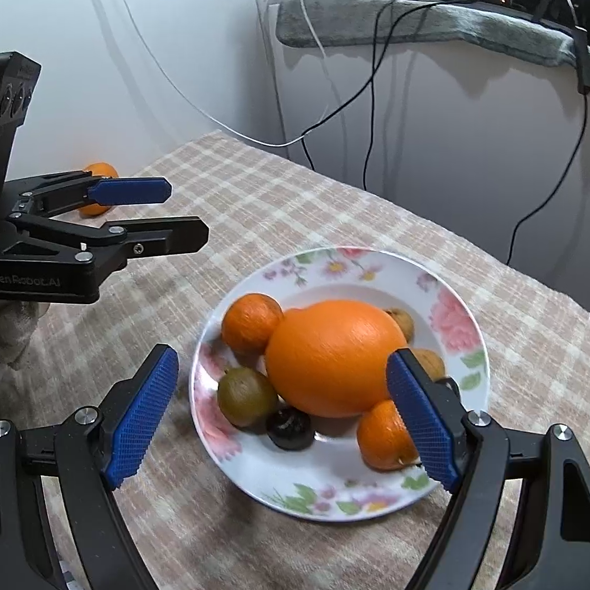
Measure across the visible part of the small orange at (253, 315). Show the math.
Physical size ≈ 3.9 cm
Edge pixels: (234, 352), (265, 294)
Size in pixels = sqrt((265 - 234)^2 + (352 - 294)^2) = 66 px
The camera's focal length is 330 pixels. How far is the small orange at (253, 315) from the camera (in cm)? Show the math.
Depth = focal length * physical size / size in pixels = 330 * 3.9 / 66 = 19.5 cm
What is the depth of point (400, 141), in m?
0.424
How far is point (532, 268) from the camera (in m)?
0.351
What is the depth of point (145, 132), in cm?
43.2
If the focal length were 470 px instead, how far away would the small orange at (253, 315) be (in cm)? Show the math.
Depth = focal length * physical size / size in pixels = 470 * 3.9 / 66 = 27.8 cm
